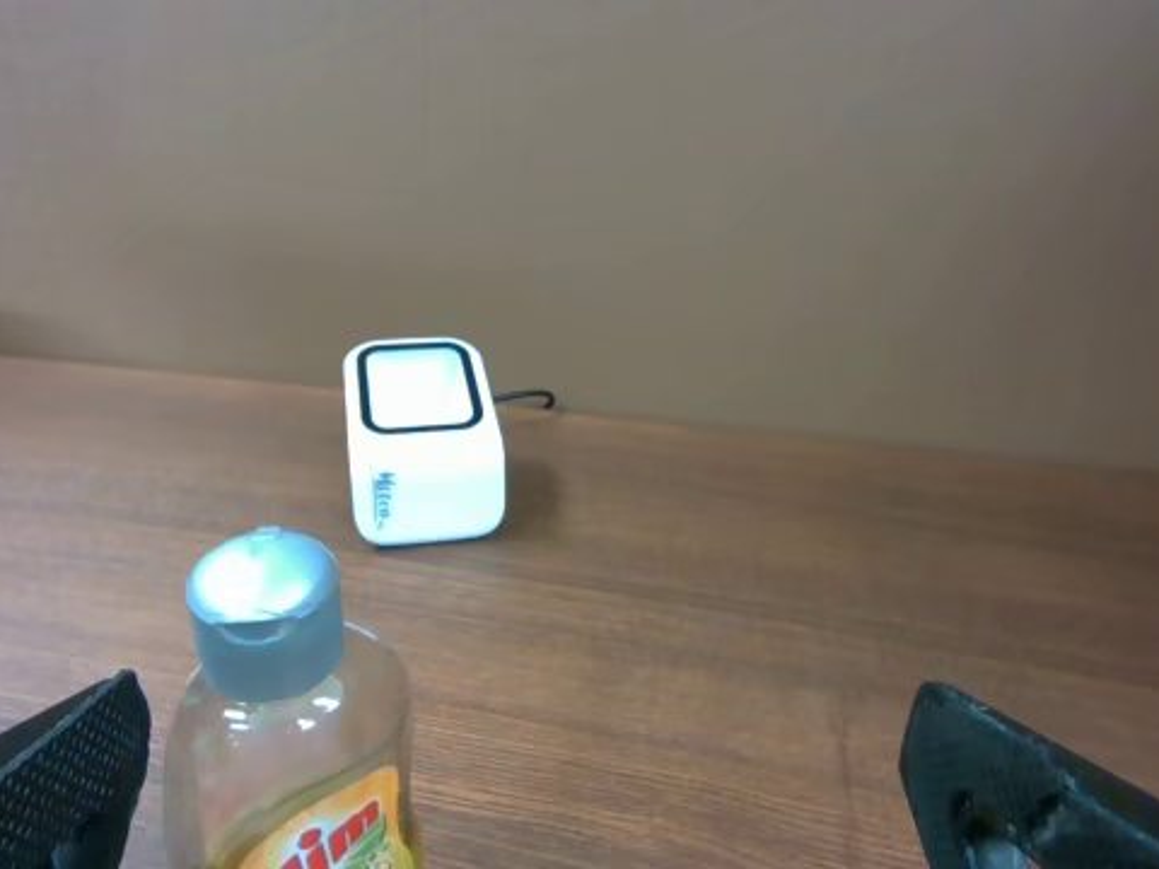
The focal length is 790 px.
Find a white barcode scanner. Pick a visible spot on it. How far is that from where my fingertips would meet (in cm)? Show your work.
Where the fingertips would meet: at (523, 720), depth ≈ 9.5 cm
White barcode scanner: at (423, 433), depth ≈ 46.4 cm
Ahead = object depth - fingertip depth = 46.4 - 9.5 = 36.9 cm
Right of the fingertips ≈ -6.0 cm
Down from the fingertips ≈ -3.4 cm
Straight-line distance = √(ahead² + right² + down²) = √(36.9² + (-6.0)² + (-3.4)²) = 37.5 cm
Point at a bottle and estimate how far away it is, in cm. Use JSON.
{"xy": [288, 735], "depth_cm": 16.9}
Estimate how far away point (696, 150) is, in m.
0.55
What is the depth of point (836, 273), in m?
0.57
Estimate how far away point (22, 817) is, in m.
0.07
